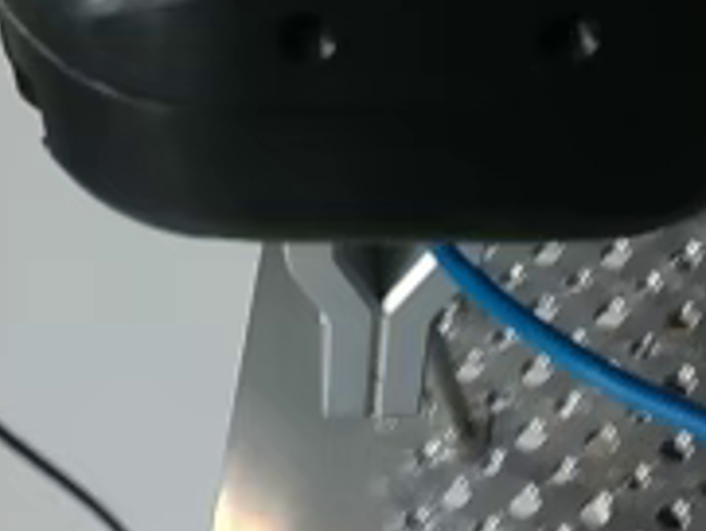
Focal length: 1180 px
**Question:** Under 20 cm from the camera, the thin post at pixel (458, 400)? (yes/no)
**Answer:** No.

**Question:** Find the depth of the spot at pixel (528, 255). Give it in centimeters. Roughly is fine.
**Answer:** 37 cm.

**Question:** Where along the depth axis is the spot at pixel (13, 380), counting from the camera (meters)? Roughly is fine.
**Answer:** 1.10 m.

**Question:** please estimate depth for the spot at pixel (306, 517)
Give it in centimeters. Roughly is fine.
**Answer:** 35 cm.

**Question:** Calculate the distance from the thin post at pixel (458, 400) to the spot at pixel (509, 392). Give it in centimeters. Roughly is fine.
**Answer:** 4 cm.

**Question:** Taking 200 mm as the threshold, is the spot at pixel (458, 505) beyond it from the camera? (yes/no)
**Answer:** Yes.

